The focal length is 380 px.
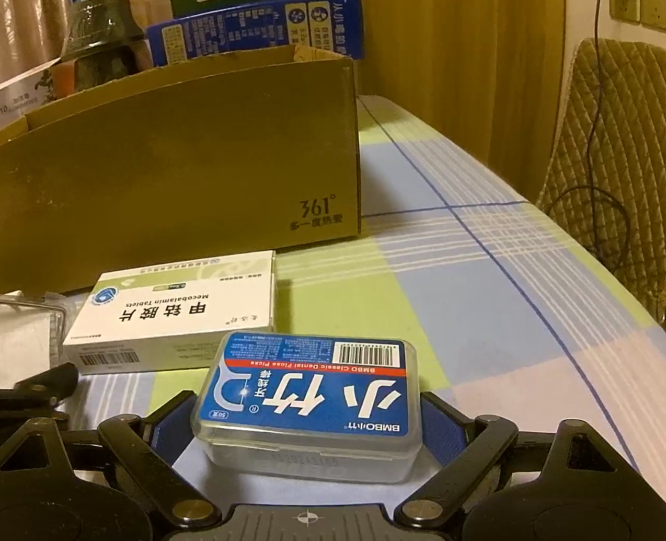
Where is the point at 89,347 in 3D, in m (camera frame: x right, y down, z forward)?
(-0.129, 0.039, 0.177)

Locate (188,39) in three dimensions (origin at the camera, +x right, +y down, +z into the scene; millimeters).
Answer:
(-177, -302, 417)

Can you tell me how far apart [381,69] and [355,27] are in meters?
0.262

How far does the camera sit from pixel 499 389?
0.170 m

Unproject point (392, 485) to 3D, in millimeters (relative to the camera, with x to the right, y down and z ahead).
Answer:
(22, 75, 122)

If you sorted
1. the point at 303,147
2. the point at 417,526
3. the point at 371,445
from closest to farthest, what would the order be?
the point at 417,526
the point at 371,445
the point at 303,147

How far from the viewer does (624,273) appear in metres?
0.580

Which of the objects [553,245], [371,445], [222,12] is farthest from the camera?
[222,12]

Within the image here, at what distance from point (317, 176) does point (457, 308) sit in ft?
0.392

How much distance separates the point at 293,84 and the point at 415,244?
138mm

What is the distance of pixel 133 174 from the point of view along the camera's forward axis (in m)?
0.213

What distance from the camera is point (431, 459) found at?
128 mm

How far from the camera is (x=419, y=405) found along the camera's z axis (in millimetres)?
119

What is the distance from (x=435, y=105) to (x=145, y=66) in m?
0.535

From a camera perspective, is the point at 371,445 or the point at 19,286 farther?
the point at 19,286

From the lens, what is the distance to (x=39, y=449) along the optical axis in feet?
0.206

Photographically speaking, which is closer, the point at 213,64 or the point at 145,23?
the point at 213,64

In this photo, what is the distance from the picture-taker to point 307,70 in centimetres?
20.6

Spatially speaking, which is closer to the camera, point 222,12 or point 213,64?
point 213,64

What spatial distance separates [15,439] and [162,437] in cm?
4.2

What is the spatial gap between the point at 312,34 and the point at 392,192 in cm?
25.0

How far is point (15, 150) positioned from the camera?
0.581ft

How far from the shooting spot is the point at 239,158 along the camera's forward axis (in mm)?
228
